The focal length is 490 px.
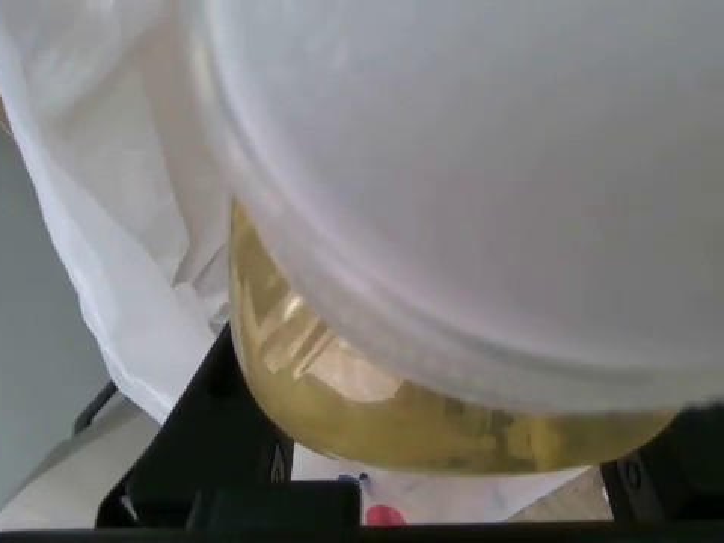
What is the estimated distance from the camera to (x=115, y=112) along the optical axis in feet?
0.590

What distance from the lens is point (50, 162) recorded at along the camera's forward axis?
0.154 meters

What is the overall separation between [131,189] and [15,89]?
1.80 inches

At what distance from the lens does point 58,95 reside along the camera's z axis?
0.163 meters

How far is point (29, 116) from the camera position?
6.05 inches

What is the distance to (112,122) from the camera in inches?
7.06

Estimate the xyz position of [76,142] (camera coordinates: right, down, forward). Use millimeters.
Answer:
(-96, -43, 169)

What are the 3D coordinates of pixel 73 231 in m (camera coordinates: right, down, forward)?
(-0.085, -0.012, 0.148)

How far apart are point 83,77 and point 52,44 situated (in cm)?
1.2

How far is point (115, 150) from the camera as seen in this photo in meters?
0.181

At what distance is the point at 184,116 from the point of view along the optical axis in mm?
196

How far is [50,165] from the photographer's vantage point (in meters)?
0.153

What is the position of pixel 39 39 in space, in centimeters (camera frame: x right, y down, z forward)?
(-10.3, -7.4, 16.1)

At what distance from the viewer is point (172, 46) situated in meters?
0.186
